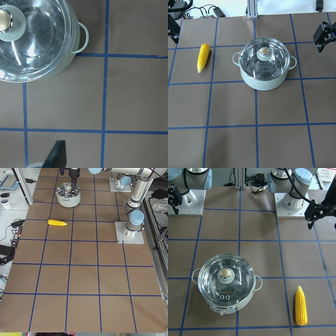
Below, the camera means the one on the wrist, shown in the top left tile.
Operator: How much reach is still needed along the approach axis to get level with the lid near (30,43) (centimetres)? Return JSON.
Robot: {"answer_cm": 25.2}
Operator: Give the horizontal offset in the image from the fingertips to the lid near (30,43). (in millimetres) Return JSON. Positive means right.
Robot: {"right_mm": -186}
